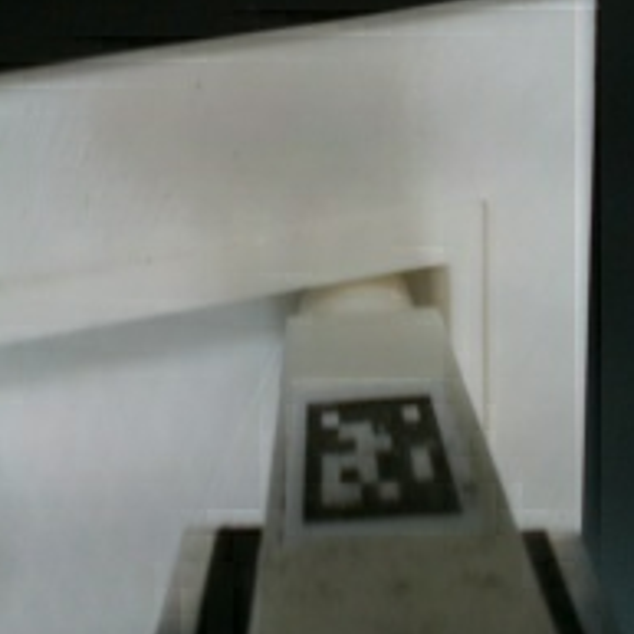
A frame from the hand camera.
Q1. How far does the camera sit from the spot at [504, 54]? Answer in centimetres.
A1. 9.7 cm.

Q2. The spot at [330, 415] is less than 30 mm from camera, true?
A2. No.

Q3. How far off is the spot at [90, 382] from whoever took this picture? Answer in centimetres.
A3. 13.7 cm.

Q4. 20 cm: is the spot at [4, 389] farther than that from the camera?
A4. No.

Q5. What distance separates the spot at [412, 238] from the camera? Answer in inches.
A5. 4.1 in.

